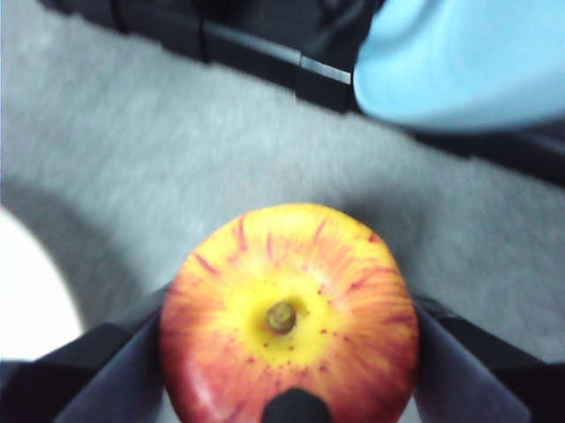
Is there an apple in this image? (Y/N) Y
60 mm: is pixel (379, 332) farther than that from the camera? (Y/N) Y
